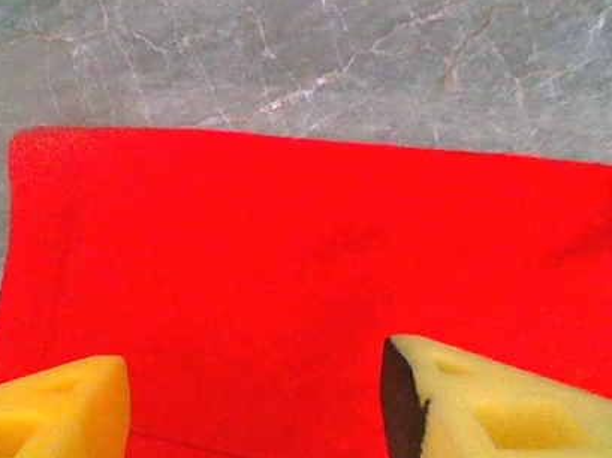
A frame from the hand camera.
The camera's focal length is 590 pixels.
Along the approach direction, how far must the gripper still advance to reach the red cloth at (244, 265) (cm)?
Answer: 7.1
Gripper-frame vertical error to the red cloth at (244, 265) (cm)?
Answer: 3.3 down
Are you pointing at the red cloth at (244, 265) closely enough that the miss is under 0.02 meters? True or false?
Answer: false
